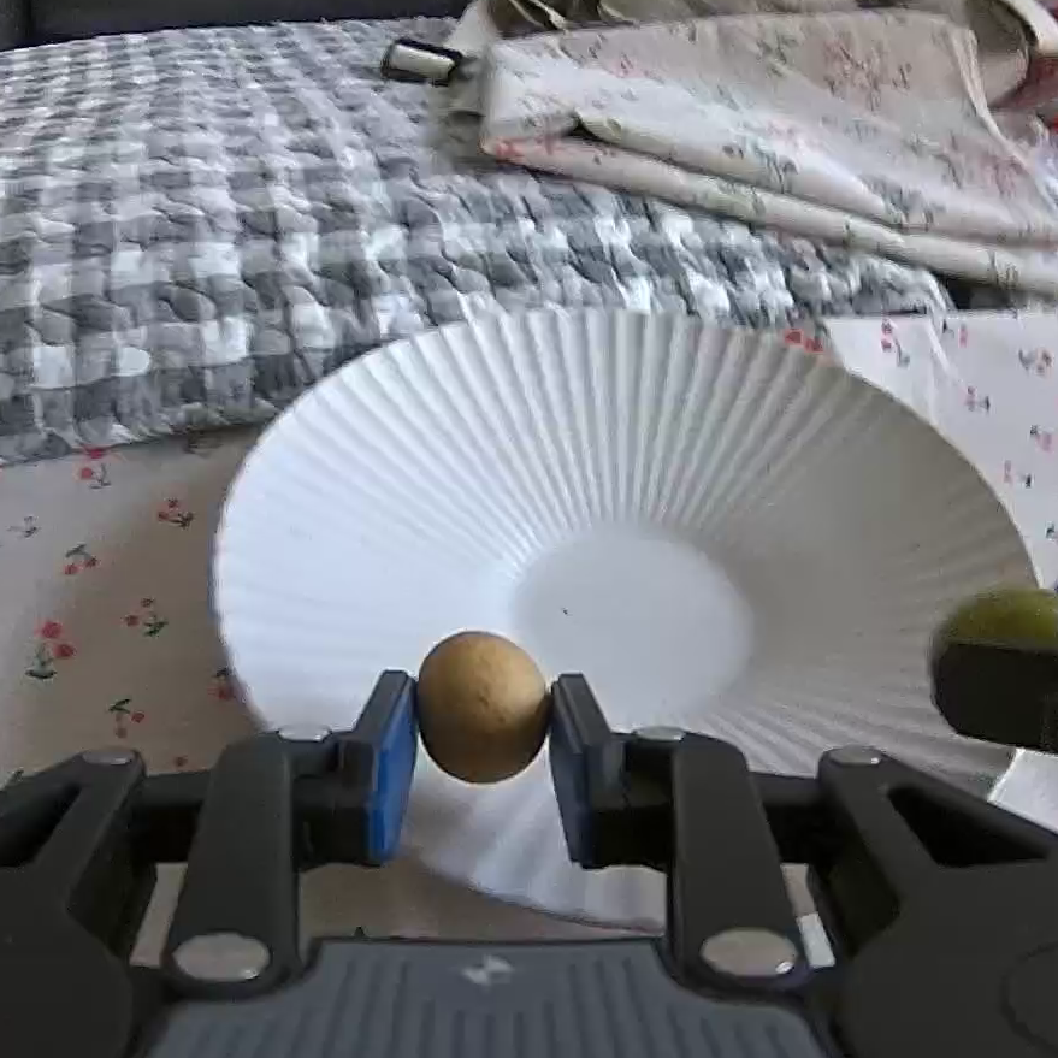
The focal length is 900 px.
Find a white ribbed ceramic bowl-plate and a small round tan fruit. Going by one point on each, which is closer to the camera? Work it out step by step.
White ribbed ceramic bowl-plate: pixel (699, 518), depth ≈ 27.3 cm
Small round tan fruit: pixel (479, 686), depth ≈ 13.6 cm
Depths: 13.6 < 27.3
Closer: small round tan fruit
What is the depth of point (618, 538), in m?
0.271
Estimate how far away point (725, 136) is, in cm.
37.4
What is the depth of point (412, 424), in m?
0.272
